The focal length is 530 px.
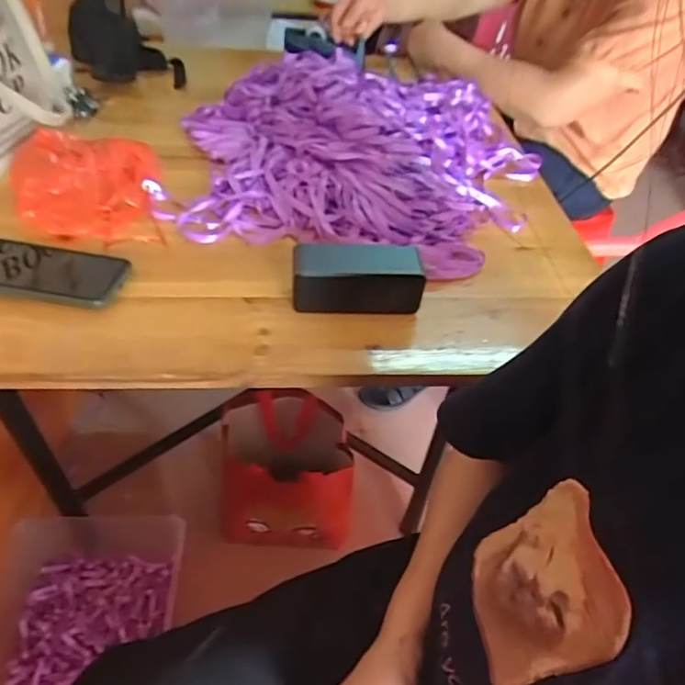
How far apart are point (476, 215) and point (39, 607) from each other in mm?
1022

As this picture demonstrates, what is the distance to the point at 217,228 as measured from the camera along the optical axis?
2.048ft

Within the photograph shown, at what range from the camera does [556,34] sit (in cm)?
105.4

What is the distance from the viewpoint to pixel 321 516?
1.017 metres

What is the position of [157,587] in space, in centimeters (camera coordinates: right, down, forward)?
(-35.1, 46.4, 101.3)

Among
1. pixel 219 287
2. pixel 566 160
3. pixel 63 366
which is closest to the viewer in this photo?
pixel 63 366

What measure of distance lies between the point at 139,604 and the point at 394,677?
76.5 cm

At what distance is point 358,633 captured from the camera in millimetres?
508

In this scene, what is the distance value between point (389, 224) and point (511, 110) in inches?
25.05

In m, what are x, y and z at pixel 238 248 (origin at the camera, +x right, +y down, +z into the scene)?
(-0.118, -0.107, 0.604)

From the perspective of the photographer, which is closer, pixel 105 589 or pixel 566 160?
pixel 105 589

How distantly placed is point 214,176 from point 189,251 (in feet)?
0.498

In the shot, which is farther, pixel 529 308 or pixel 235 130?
pixel 235 130

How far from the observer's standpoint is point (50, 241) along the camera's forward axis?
0.586m

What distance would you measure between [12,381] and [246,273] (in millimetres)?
241

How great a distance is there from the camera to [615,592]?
0.236 m

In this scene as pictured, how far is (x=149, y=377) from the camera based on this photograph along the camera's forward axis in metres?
0.475

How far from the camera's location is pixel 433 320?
0.548 metres

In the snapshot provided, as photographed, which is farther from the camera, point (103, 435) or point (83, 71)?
point (103, 435)

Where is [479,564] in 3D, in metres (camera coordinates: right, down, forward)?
(0.083, 0.134, 0.322)

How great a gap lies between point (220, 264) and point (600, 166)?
35.24 inches

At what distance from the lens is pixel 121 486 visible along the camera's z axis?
3.791ft

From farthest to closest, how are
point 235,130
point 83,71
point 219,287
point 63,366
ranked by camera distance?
point 83,71 → point 235,130 → point 219,287 → point 63,366
